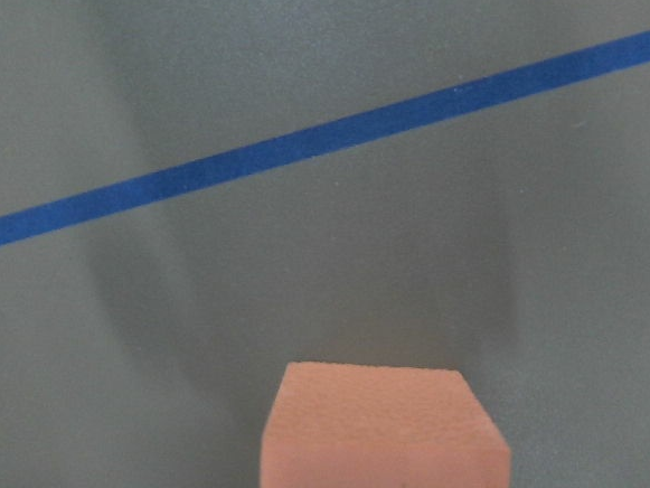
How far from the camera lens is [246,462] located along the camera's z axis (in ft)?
0.637

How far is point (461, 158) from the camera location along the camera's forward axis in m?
0.178

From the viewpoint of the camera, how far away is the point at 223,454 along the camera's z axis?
0.638ft

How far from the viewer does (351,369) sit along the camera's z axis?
0.184 m

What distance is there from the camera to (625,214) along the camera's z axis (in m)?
0.177

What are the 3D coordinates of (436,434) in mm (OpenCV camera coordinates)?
(27, 46, 125)

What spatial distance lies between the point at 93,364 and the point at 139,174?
72mm

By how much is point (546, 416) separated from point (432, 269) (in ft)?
0.225

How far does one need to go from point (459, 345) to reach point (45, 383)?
0.153 metres

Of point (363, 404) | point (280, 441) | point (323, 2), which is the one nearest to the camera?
point (280, 441)

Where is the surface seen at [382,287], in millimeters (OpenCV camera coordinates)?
(20, 15, 185)

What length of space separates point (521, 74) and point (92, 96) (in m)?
0.150

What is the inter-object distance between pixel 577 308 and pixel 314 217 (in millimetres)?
99

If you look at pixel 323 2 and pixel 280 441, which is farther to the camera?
pixel 323 2

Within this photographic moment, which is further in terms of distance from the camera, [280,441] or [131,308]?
[131,308]

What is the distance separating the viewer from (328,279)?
0.609 ft

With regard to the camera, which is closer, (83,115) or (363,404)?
(363,404)

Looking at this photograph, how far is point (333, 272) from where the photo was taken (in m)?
0.185

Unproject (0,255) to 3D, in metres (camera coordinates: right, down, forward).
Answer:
(-0.118, 0.004, 0.191)

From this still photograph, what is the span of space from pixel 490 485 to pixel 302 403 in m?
0.053

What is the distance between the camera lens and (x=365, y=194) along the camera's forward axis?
0.182 meters

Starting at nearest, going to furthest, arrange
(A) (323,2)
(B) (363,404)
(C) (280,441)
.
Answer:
(C) (280,441)
(B) (363,404)
(A) (323,2)

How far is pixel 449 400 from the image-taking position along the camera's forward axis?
0.153 m
